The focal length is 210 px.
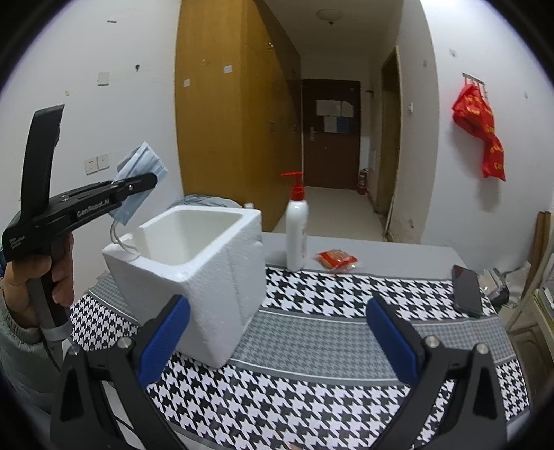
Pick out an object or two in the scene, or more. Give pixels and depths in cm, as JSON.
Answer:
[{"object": "houndstooth-covered counter", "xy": [329, 347], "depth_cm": 27.4}, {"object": "white foam box", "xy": [193, 263], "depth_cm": 19.1}]

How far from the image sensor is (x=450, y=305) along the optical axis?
0.983 ft

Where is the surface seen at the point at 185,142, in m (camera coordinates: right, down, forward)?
(-0.730, -0.742, 1.457)

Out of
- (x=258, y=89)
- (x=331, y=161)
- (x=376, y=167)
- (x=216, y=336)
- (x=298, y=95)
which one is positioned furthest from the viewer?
(x=331, y=161)

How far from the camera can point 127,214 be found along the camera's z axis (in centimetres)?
18.9

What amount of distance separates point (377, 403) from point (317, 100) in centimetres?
400.3

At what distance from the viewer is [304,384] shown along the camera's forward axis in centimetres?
22.3

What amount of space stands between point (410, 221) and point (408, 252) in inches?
47.22

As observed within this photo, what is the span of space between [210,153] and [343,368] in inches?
61.83

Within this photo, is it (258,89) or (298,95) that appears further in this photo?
(298,95)

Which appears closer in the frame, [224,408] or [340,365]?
[224,408]

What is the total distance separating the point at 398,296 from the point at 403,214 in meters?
1.56

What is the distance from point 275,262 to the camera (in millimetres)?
478

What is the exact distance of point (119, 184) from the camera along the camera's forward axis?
15.4 cm

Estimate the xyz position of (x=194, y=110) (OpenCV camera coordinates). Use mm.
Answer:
(-631, -950, 1316)

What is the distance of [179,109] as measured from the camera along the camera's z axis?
1334mm

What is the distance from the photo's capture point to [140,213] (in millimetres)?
1224

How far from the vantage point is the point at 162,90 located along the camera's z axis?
3.755 ft
